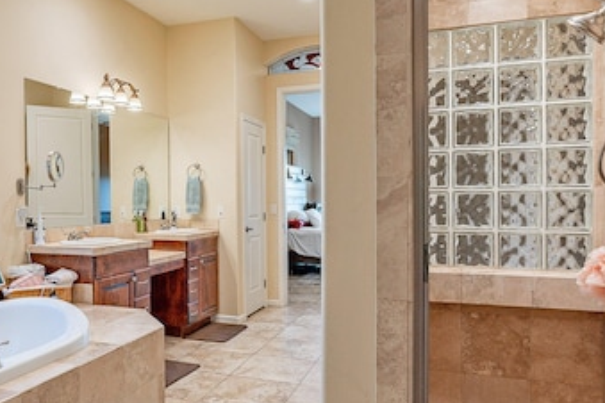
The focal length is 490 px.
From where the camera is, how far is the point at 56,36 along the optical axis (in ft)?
11.3

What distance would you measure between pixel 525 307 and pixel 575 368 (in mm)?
353

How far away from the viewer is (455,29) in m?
2.68

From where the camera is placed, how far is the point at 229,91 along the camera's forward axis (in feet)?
15.9

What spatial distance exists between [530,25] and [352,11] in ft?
5.76

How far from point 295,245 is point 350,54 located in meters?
6.43

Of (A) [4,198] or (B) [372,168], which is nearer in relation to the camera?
(B) [372,168]

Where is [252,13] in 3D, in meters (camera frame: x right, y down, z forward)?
(-0.51, -1.82, 4.77)

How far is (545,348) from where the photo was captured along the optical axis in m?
2.49

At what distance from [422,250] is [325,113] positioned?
0.42 m

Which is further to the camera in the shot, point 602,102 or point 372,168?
point 602,102

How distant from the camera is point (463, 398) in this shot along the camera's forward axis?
8.50 feet

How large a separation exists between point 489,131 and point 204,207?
3060mm

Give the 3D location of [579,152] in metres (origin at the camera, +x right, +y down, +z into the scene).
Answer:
(1.32, -0.23, 2.54)

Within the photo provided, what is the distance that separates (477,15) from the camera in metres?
2.63

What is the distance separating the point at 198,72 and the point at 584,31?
3.53 metres

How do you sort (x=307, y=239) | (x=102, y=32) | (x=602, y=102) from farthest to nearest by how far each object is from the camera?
(x=307, y=239), (x=102, y=32), (x=602, y=102)

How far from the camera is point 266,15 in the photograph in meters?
4.84

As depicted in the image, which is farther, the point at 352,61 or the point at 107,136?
the point at 107,136

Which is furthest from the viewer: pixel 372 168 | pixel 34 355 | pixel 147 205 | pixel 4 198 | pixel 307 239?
pixel 307 239

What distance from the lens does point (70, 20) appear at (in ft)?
11.8

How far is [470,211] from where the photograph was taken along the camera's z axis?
8.73 feet

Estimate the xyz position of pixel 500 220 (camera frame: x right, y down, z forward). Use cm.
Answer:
(99, 10, 262)
